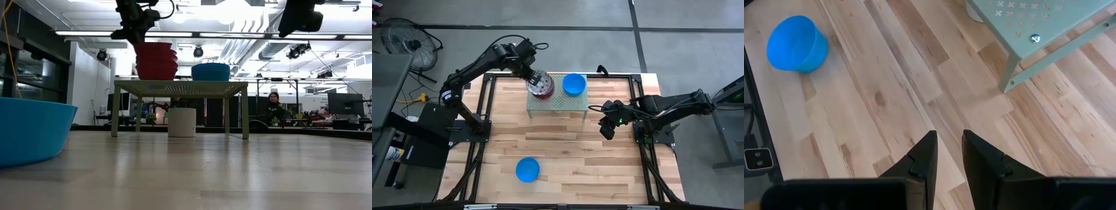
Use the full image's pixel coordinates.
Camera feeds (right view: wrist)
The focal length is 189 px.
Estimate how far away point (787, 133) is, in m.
0.393
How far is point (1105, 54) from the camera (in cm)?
29.1
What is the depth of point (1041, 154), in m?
0.285
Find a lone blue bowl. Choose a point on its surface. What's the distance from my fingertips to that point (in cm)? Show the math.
Where the fingertips would meet: at (951, 138), depth ≈ 10.9 cm
Lone blue bowl: at (796, 43), depth ≈ 42.4 cm
Ahead = object depth − fingertip depth = 42.4 − 10.9 = 31.5 cm
Right of the fingertips ≈ -32.2 cm
Down from the fingertips ≈ -16.0 cm
Straight-line distance = √(ahead² + right² + down²) = √(31.5² + (-32.2)² + (-16.0)²) = 47.8 cm
